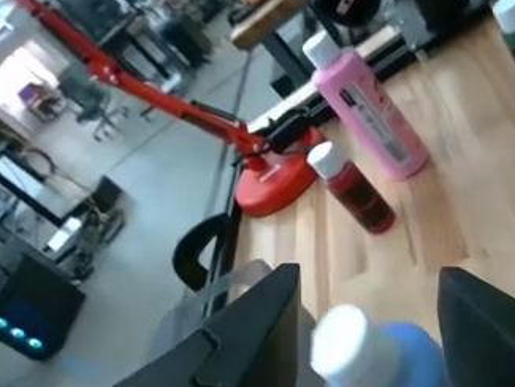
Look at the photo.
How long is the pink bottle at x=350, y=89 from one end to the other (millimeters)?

164 mm

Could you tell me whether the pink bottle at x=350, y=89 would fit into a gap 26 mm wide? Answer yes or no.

No

